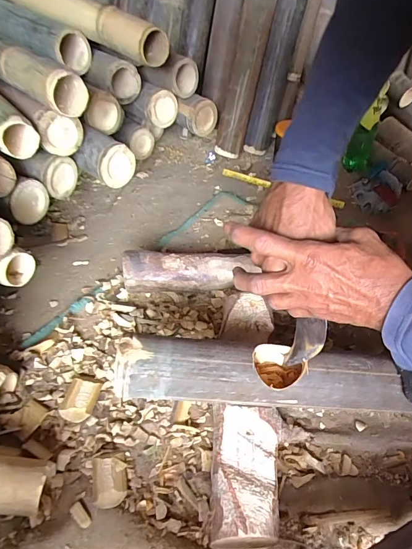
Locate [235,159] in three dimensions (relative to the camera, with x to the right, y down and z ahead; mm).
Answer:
(76, -278, 892)

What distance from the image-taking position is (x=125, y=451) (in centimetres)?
42.2

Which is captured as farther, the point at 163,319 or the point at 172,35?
the point at 172,35

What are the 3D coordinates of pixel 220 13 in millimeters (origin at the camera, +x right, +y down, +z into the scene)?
(38, -580, 852)

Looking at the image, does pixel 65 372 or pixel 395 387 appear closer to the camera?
pixel 395 387

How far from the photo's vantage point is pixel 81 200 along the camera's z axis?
0.79 m

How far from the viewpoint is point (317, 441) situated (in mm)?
422

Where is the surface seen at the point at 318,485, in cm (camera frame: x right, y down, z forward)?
(13.2, 24.9, 38.3)

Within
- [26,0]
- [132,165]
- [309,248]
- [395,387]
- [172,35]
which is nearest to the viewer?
[309,248]

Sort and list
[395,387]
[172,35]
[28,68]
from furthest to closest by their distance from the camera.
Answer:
[172,35]
[28,68]
[395,387]

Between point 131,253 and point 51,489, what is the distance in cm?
32.8

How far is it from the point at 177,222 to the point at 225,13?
49.9 centimetres

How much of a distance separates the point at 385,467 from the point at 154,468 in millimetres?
288

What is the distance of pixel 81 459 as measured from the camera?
420 mm

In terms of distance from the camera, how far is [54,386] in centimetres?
48.6

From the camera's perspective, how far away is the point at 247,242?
0.34 meters

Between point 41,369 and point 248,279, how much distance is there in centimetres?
33.0

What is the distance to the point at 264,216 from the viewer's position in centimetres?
36.7

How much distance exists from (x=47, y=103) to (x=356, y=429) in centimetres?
63.4

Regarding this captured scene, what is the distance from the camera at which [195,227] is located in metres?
0.72

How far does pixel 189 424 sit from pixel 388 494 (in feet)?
0.84

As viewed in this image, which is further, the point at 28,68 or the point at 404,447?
the point at 28,68

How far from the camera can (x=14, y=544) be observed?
0.36 m
